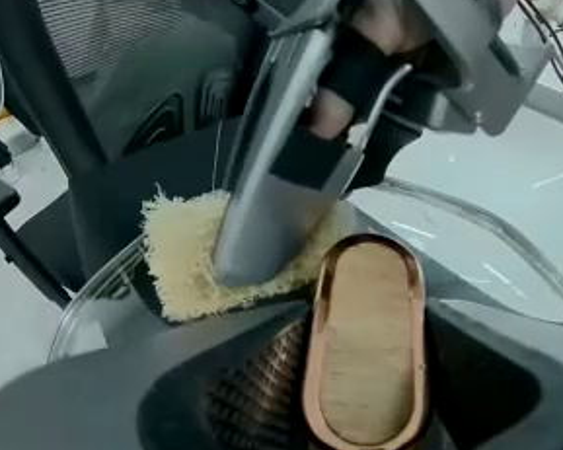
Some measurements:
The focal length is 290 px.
**Question:** The lid knob @ (365, 334) is how far from the camera (inches)?
**Answer:** 2.9 in

**Question:** Range to the spot at (125, 197) (inches)?
**Answer:** 9.9 in

**Question:** How far does the camera sit from the spot at (380, 312) (inches)?
**Answer:** 3.0 in

